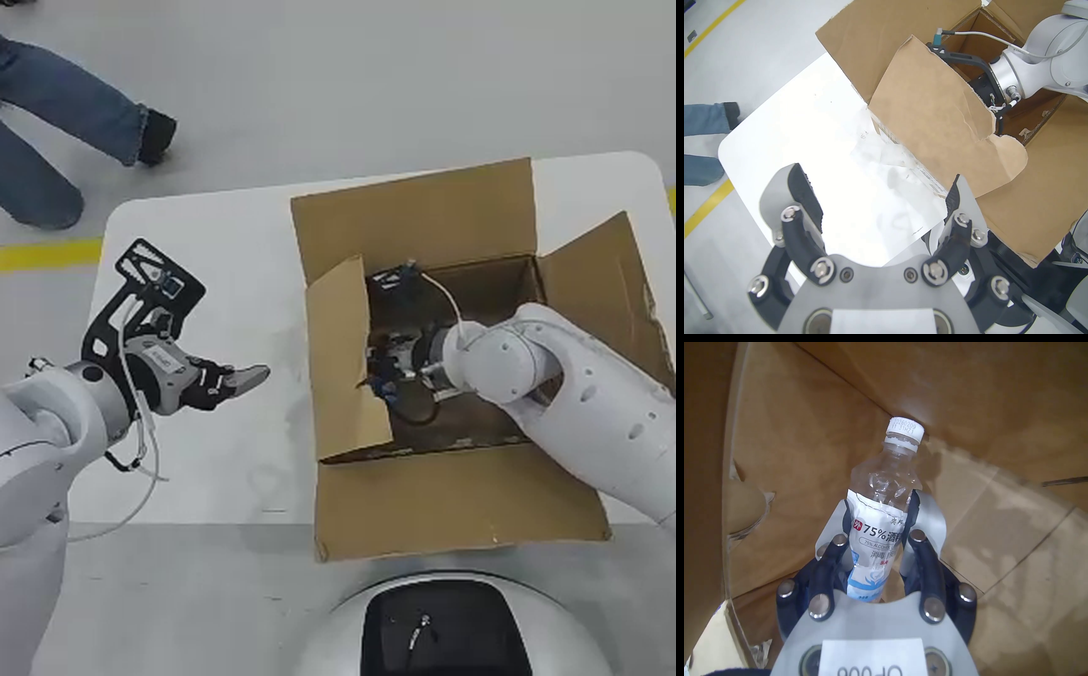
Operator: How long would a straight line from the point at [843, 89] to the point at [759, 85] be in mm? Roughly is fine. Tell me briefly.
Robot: Looks like 1179 mm.
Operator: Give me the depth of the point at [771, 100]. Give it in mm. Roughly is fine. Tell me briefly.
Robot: About 450 mm.
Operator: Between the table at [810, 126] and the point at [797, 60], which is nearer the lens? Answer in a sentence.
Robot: The table at [810, 126] is closer to the camera.
